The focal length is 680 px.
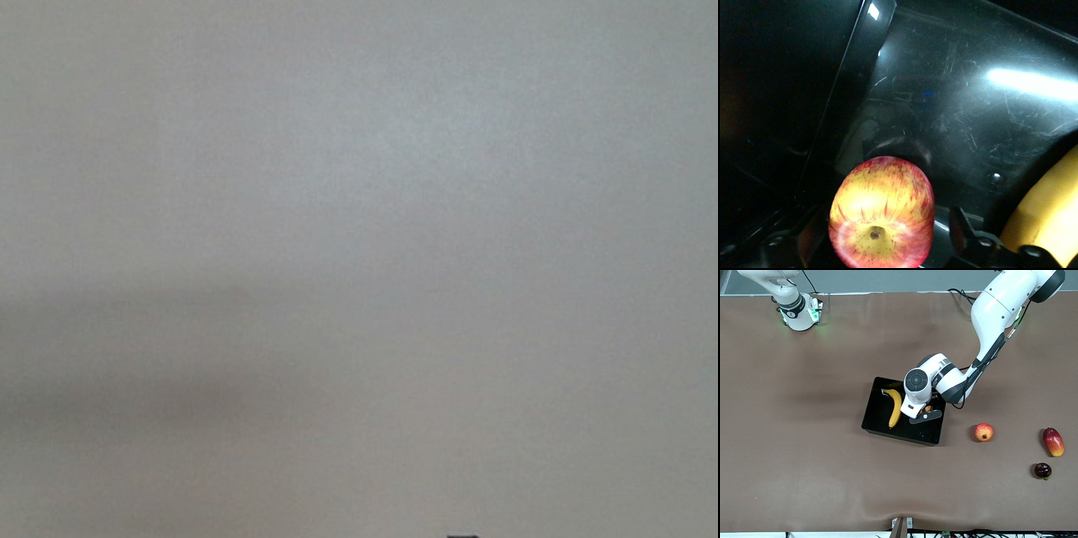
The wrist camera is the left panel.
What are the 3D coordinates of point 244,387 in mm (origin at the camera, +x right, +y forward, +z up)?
(-107, 618, -110)

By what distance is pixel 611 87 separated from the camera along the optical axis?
0.616m

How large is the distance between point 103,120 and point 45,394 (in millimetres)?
258

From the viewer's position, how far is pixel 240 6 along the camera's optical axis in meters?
0.584

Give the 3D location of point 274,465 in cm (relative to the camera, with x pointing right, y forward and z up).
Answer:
(-7.9, 62.8, -18.5)

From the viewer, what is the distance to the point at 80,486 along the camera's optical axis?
615 millimetres

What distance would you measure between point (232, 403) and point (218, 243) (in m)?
0.149

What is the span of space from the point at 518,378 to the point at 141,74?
433mm

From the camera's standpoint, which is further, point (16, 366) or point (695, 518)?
point (695, 518)

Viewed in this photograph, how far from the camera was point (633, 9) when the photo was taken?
611 mm

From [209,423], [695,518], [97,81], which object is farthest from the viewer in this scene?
[695,518]

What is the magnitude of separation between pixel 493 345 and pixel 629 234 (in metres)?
0.154

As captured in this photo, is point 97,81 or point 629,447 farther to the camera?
point 629,447

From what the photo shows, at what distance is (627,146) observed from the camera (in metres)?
0.622

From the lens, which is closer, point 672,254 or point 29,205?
point 29,205

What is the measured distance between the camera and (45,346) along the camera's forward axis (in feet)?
1.968

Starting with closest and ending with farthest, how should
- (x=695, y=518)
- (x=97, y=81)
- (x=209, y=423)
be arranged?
(x=97, y=81), (x=209, y=423), (x=695, y=518)

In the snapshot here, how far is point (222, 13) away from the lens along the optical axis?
583 mm

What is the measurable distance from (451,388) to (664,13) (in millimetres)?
371

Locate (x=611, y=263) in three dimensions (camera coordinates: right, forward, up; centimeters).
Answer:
(22.4, 63.2, 0.5)

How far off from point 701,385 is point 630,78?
0.285 meters

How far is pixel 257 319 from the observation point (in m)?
0.612

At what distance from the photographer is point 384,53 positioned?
0.598 m
